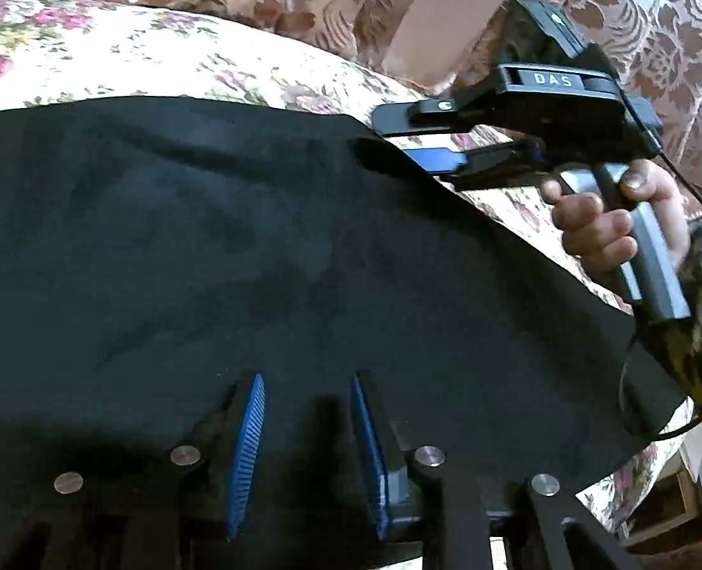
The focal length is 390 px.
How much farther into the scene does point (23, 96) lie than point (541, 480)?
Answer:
~94 mm
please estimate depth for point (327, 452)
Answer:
~138 mm
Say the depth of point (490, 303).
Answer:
~227 mm
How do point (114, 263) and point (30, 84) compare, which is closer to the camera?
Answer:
point (114, 263)
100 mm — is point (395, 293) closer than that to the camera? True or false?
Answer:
false
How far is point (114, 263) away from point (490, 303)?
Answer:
~203 mm
